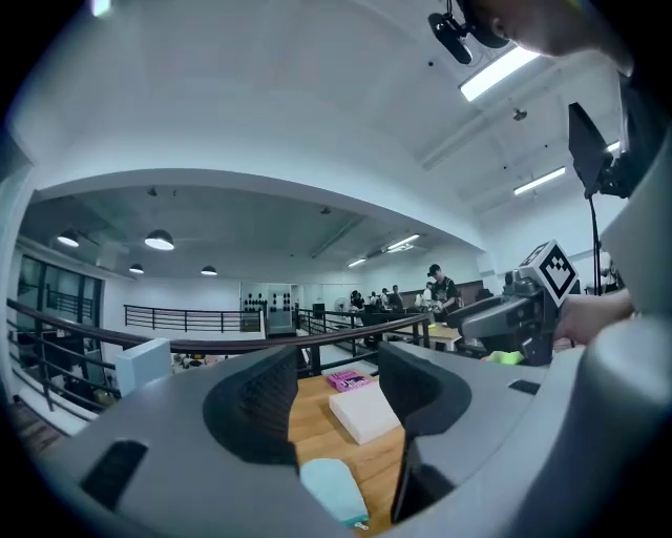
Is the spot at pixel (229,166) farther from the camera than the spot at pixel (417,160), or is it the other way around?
spot at pixel (417,160)
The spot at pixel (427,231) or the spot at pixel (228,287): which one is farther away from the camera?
spot at pixel (228,287)
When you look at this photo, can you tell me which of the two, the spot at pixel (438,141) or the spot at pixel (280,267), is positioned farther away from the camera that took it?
spot at pixel (280,267)
